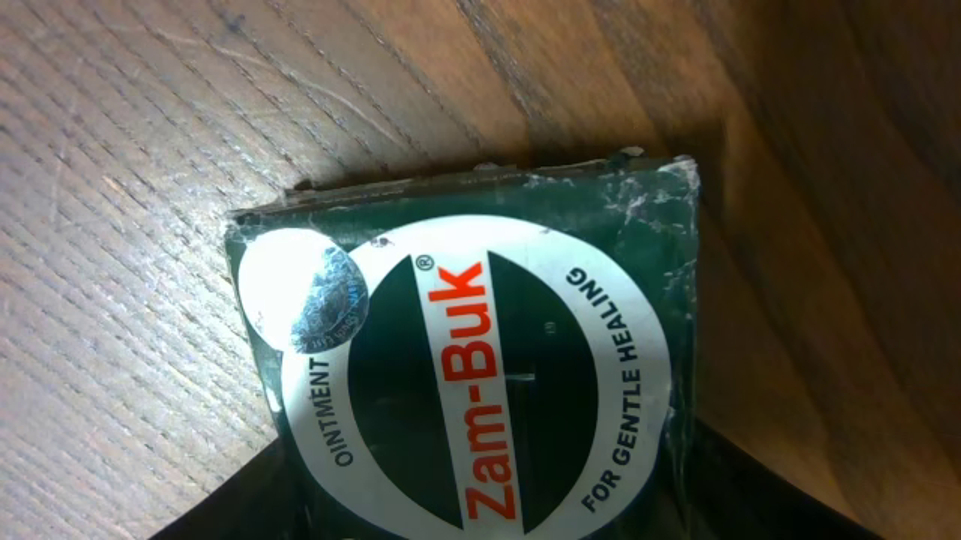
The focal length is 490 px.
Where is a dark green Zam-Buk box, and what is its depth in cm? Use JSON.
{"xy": [469, 302], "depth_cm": 6.6}
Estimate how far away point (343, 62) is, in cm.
7.9
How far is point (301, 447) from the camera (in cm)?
7.2
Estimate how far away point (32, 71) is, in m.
0.080
